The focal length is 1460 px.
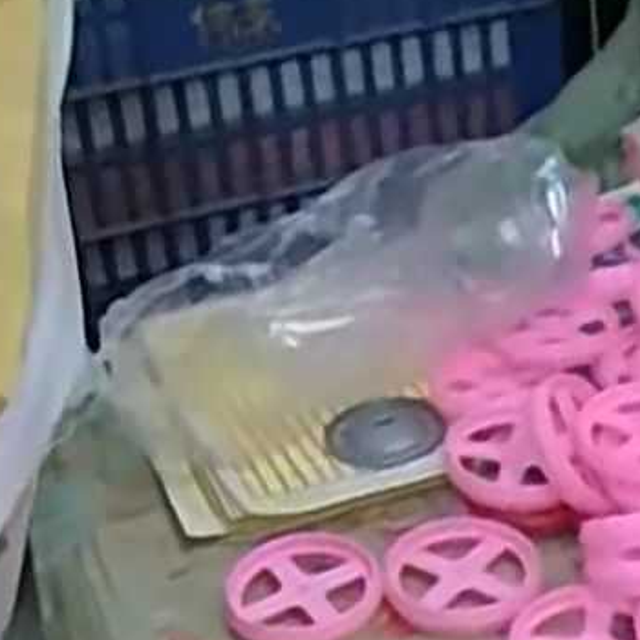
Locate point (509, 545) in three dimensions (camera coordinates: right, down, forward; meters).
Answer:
(0.082, 0.097, 0.628)

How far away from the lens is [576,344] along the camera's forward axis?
73.0 centimetres

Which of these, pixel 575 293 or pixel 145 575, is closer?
pixel 145 575

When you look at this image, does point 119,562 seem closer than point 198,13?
Yes

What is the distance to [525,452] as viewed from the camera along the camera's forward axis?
65.7 centimetres

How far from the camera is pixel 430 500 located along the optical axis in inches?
26.62

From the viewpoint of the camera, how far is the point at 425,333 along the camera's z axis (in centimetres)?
72.1

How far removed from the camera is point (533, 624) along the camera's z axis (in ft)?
1.902

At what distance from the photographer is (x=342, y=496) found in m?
0.680

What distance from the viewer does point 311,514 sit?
26.32 inches

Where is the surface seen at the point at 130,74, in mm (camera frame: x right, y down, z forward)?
(-166, -216, 1288)

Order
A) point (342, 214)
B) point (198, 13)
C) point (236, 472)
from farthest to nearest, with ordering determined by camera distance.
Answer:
point (198, 13)
point (342, 214)
point (236, 472)

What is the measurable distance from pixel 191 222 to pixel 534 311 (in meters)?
0.684

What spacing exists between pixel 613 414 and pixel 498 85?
82.9cm

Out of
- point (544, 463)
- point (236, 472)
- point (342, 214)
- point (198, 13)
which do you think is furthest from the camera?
point (198, 13)

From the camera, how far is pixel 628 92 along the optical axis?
1.019 meters

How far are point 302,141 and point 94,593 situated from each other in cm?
79.5

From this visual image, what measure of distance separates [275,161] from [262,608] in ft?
2.684

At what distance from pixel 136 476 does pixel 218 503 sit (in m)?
0.044

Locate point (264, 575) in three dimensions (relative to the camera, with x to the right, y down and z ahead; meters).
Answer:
(-0.024, 0.109, 0.629)

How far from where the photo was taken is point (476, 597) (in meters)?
0.601

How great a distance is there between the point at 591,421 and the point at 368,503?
11.0 cm
